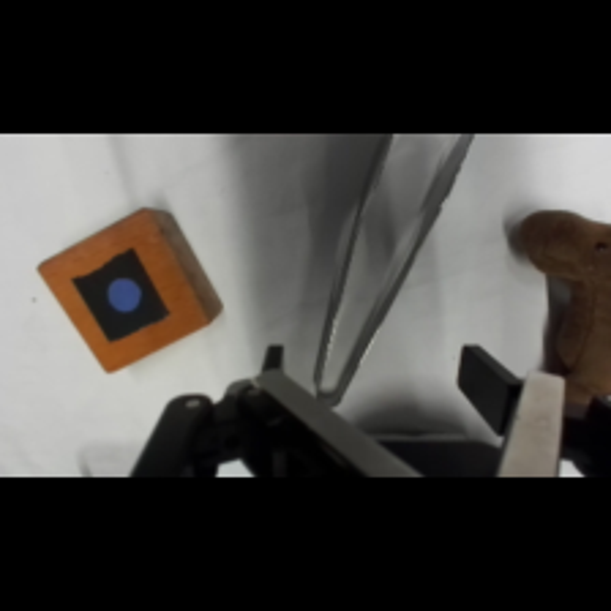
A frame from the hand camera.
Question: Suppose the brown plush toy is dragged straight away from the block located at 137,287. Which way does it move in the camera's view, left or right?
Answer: right

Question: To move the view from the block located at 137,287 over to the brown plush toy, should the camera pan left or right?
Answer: right

